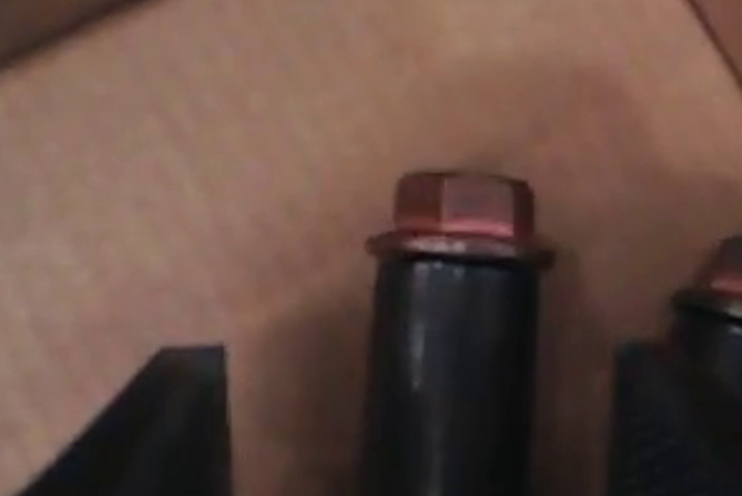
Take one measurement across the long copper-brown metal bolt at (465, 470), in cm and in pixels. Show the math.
Physical span ≈ 1.7 cm
Edges: (362, 466), (524, 473)
Span in the image = √((524 − 362)² + (473 − 466)²) = 162 px
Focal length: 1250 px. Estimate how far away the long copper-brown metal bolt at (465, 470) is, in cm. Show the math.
Depth = focal length × physical span ÷ span in the image = 1250 × 1.7 ÷ 162 = 13.1 cm
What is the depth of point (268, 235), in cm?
14.2
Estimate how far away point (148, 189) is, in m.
0.142
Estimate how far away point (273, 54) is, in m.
0.146
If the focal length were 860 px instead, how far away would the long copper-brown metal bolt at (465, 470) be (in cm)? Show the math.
Depth = focal length × physical span ÷ span in the image = 860 × 1.7 ÷ 162 = 9.0 cm
